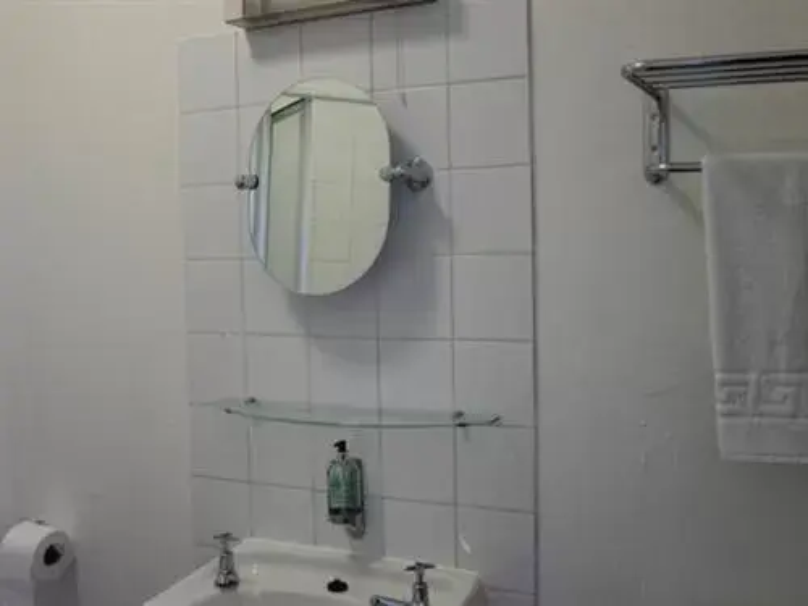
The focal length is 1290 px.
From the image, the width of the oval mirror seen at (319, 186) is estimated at 26 centimetres.
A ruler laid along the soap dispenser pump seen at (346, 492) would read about 17 centimetres.
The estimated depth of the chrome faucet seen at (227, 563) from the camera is 235 centimetres.
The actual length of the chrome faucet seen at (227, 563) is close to 10 centimetres.
